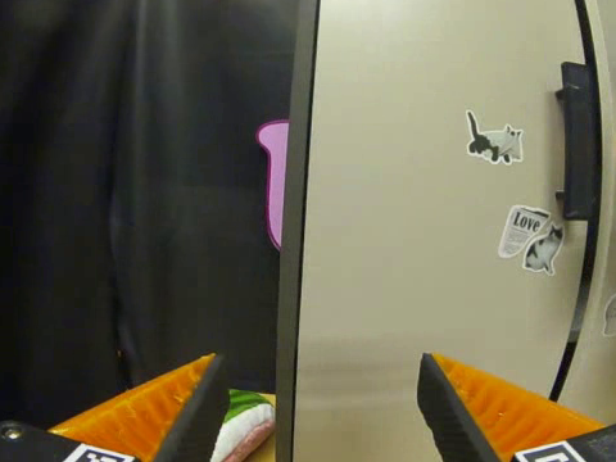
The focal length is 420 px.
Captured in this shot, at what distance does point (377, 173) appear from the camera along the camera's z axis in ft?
1.00

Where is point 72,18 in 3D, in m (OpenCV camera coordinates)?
(-0.391, -0.371, 0.507)

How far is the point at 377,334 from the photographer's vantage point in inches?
12.71

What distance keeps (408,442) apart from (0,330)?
54.6 cm

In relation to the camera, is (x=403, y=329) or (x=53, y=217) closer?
(x=403, y=329)

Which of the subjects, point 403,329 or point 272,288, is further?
point 272,288

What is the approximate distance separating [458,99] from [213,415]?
293mm

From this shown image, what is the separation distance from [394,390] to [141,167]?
630 mm

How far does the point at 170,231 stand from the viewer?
2.474 ft

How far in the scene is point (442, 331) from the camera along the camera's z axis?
320mm

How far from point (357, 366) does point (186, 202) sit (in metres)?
0.53

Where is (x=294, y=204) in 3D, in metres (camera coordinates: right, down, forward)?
(-0.010, -0.022, 0.309)

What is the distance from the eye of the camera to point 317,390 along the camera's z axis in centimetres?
33.2

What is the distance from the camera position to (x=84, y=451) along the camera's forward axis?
72 mm

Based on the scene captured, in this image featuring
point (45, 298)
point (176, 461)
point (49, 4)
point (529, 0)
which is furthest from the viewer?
point (45, 298)

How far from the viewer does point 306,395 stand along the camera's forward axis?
33.3cm

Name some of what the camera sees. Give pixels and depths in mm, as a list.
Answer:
- cat (494, 139): 298 mm
- cabinet (424, 200): 308 mm
- newspaper sticker (526, 232): 306 mm
- vertical black handle (578, 143): 261 mm

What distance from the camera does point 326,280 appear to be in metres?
0.32
